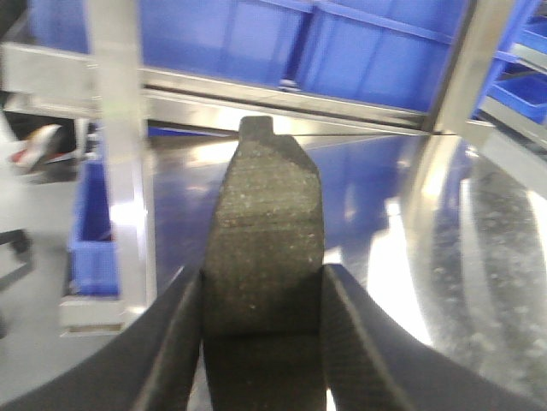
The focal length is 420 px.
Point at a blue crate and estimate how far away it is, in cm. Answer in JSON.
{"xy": [91, 246], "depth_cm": 88.7}
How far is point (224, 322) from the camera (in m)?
0.114
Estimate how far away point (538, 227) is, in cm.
59.2
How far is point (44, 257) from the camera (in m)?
1.615
